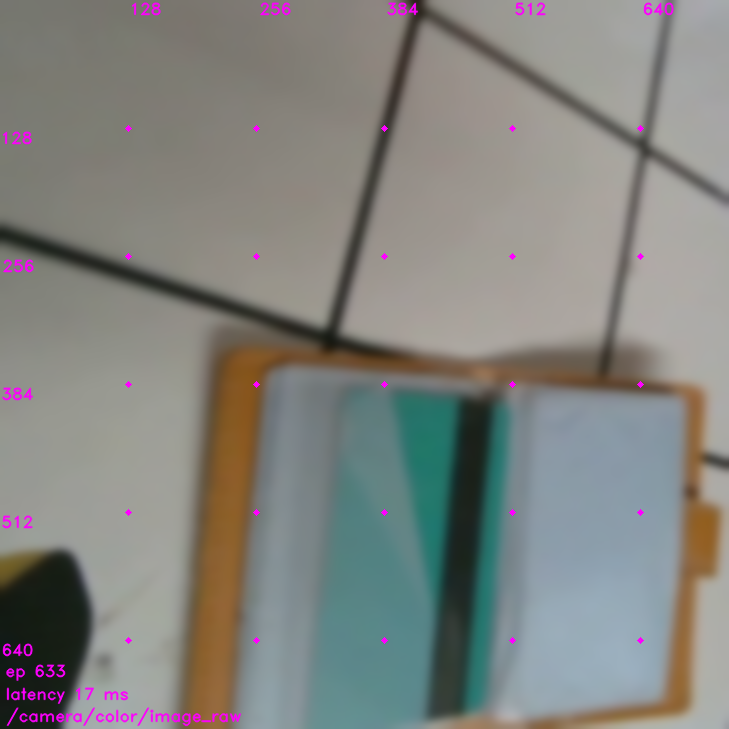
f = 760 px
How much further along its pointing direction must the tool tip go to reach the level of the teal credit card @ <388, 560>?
77 millimeters
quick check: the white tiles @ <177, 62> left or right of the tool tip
Left
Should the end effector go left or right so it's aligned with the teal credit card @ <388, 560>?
Left
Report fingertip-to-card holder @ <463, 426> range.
116 millimeters
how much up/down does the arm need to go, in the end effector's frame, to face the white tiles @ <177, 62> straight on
Up: 46 millimeters
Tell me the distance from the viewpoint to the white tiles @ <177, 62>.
180 millimeters
